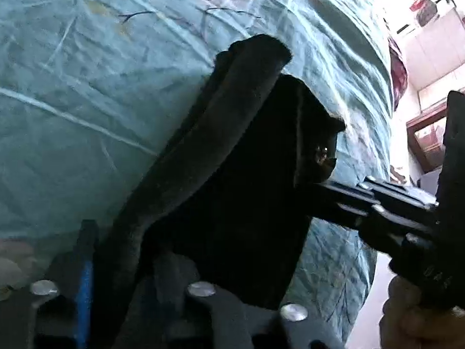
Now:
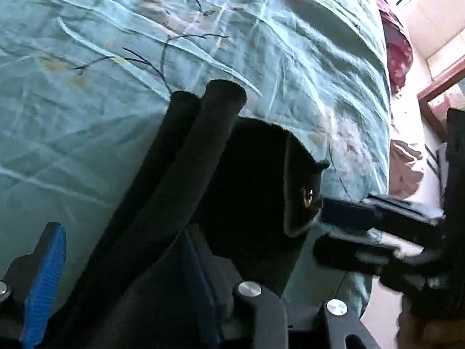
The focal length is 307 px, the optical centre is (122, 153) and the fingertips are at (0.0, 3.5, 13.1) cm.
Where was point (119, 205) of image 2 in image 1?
[161, 152]
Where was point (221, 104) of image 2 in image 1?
[268, 58]
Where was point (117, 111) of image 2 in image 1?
[160, 62]
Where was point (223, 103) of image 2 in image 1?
[269, 58]
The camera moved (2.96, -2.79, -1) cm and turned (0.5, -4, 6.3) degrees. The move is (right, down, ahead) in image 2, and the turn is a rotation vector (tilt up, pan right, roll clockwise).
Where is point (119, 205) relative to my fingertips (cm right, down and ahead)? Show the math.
Same point in image 1: (161, 152)
Lens distortion: small
Corrected for the turn = (161, 152) rotated by (-0.5, 4, -6.3) degrees = (183, 149)
Parallax in x = 183 - 119 = 64 px
Pixels from centre = 183 - 122 = 61 px
Depth = (focal length × move right - pixels from centre × move ahead) / parallax = (307 × 2.96 - 61 × (-1)) / 64 = (908.72 - (-61)) / 64 = 969.72 / 64 = 15.2 cm
Right of the camera = (x - centre x) × depth / focal length = (119 - 122) × 15.2 / 307 = -0.1 cm
Down from the camera = (y - centre y) × depth / focal length = (205 - 153) × 15.2 / 307 = 2.6 cm
From the fingertips = (right, down, depth) - fingertips = (-0.1, 2.6, 15.2) - (0.0, 3.5, 13.1) = (-0.1, -0.9, 2.1) cm
Would closing now pinch that exact spot? no
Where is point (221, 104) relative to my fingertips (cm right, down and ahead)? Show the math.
Same point in image 1: (268, 58)
Lens distortion: too large to triangulate
Depth by eye ≈ 14.0 cm
Right of the camera ≈ 4.8 cm
Down from the camera ≈ -2.4 cm
From the fingertips = (right, down, depth) - fingertips = (4.8, -2.4, 14.0) - (0.0, 3.5, 13.1) = (4.8, -5.9, 0.9) cm
Would closing now pinch that exact spot? no
